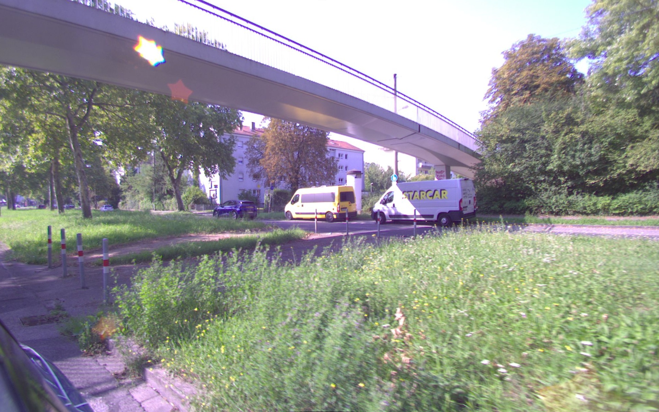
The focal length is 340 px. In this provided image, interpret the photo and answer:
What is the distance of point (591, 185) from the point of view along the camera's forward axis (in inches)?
856

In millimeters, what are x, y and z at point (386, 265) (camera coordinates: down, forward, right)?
(1053, 6160, 1124)

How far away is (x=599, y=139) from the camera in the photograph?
67.5 feet

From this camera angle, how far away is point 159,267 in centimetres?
857

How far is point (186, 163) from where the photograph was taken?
42217mm

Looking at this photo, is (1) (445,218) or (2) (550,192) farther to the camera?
(2) (550,192)

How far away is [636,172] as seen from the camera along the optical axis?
752 inches

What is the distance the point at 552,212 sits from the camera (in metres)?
20.7

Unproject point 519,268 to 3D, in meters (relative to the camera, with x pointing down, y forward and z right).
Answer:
(0.91, 5.01, 2.85)

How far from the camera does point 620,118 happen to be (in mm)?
19871

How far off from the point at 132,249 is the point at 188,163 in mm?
33760

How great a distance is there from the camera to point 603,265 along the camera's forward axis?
502cm

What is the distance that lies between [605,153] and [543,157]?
3.05 m

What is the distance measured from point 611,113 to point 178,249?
78.2ft

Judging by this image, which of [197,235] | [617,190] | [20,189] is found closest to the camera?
[197,235]

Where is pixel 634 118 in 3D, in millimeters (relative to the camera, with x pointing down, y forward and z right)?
(-5117, 20906, 18924)

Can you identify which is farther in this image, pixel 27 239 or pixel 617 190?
pixel 617 190

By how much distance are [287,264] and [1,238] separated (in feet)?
58.2

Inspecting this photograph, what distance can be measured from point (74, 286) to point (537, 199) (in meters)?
23.9

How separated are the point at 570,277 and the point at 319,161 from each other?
3474cm

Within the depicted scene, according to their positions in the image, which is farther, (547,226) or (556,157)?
(556,157)

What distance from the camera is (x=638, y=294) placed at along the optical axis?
369cm

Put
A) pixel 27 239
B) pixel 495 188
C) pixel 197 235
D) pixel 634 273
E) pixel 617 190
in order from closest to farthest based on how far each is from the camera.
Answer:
pixel 634 273
pixel 197 235
pixel 27 239
pixel 617 190
pixel 495 188
